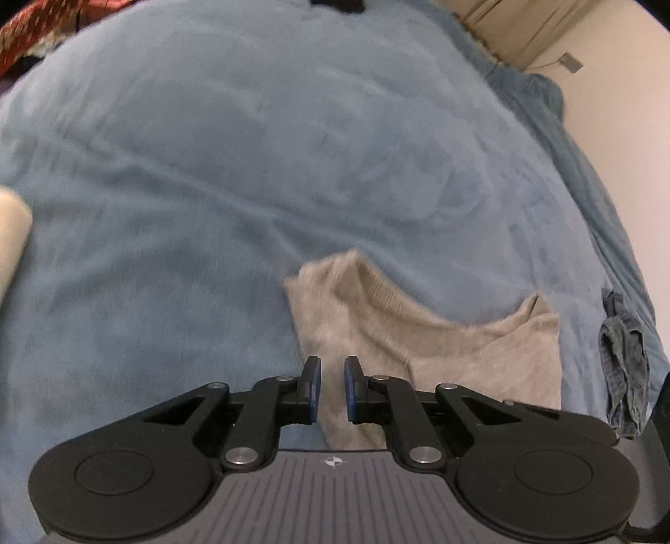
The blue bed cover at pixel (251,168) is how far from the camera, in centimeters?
22.2 cm
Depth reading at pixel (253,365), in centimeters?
16.5 cm
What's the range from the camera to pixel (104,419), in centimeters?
10.5 cm
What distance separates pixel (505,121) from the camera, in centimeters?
48.7 cm
